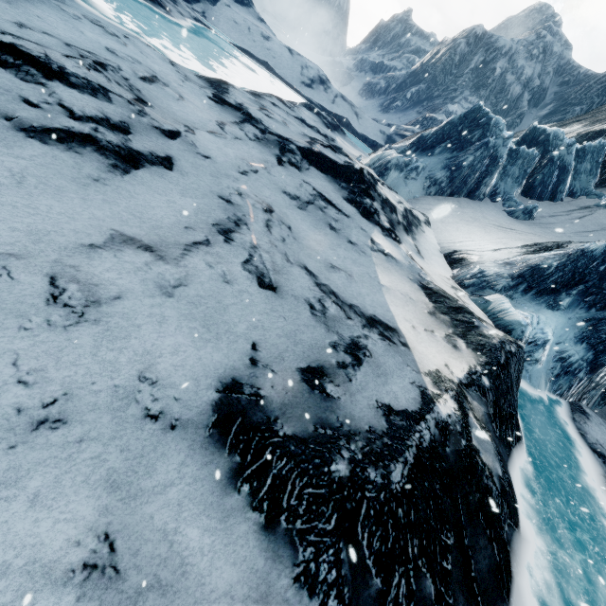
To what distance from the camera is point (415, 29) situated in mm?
78625

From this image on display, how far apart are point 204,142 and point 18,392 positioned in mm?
8141

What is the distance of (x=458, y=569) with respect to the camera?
4.07 meters

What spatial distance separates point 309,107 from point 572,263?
21498 mm

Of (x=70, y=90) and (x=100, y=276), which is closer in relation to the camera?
(x=100, y=276)

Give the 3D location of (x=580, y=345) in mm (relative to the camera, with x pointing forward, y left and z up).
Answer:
(12477, -11443, -1735)

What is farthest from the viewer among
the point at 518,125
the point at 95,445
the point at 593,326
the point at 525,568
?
the point at 518,125

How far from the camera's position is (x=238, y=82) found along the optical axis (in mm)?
20844

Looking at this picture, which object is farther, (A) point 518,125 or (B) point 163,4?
(A) point 518,125

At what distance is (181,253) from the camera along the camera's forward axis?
5.23 m

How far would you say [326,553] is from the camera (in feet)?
10.5

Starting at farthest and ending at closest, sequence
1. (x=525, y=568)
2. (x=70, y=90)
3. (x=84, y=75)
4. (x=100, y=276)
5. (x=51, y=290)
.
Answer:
(x=84, y=75)
(x=70, y=90)
(x=525, y=568)
(x=100, y=276)
(x=51, y=290)

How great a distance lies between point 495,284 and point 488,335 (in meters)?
6.32

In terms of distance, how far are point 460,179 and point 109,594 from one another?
1002 inches

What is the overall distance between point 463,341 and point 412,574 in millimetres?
6178

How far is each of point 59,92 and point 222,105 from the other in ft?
24.0

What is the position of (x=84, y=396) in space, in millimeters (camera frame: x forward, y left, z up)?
(3133, 2257, -964)

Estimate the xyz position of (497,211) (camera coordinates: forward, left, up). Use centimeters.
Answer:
(2180, -1400, 657)

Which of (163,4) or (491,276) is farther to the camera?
(163,4)

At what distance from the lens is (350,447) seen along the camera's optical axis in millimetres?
3932

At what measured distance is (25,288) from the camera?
348cm

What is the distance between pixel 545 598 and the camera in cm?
525

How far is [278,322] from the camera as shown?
5.29m
